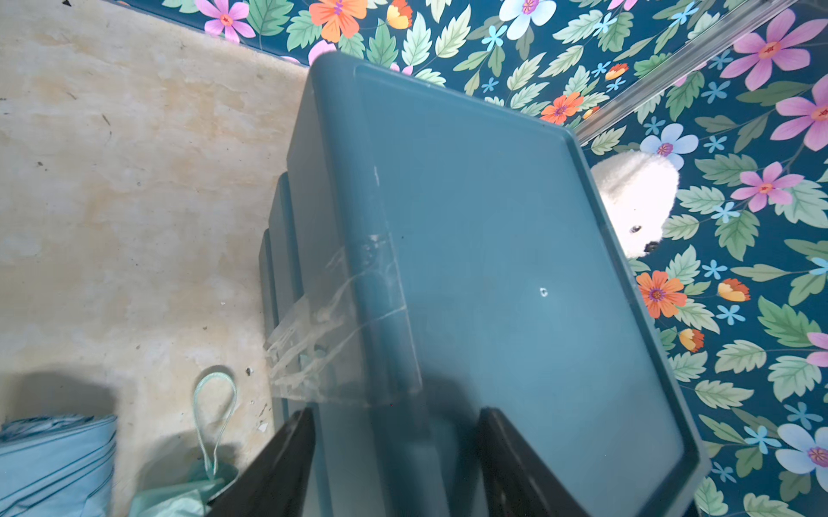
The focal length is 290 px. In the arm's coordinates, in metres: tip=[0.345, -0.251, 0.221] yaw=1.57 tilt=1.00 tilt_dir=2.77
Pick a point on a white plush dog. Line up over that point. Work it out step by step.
White plush dog: pixel (636, 178)
Where the gripper would land: (400, 423)
Gap right in the picture ≈ 0.334 m
Gap up in the picture ≈ 0.233 m
Picture right, in the arm's axes = (cos(yaw), sin(yaw)) = (cos(1.57), sin(1.57)) = (0.001, 1.000)
Picture up, in the arm's axes = (-sin(yaw), cos(yaw)) = (-1.000, 0.001)
Move = gap right · picture right + gap up · picture up = 0.334 · (0.001, 1.000) + 0.233 · (-1.000, 0.001) = (-0.233, 0.334) m
New position = tip + move = (0.345, -0.251) + (-0.233, 0.334) = (0.112, 0.083) m
Length of the move = √((-0.233)² + 0.334²) = 0.407 m
Lined up before the move (within 0.02 m)? 0.407 ≥ 0.02, so no
